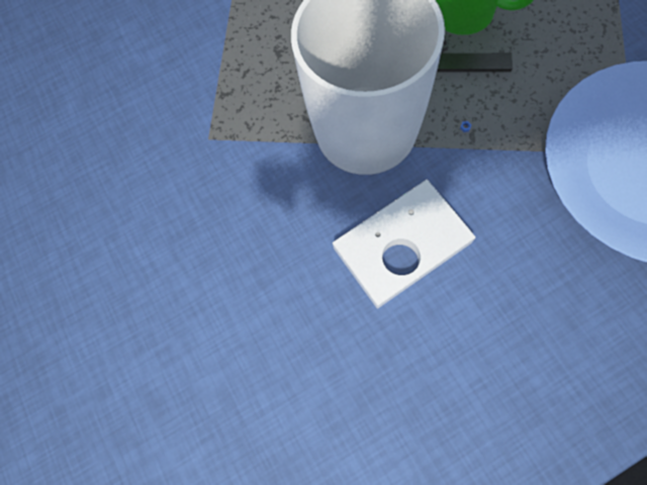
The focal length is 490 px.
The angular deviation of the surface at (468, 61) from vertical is 90 deg.
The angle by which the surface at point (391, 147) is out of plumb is 3 deg.
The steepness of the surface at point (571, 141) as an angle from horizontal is 25 deg.
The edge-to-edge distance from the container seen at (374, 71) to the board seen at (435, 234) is 3.5 cm.
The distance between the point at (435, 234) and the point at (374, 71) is 18.6 cm.
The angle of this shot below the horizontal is 72 deg.
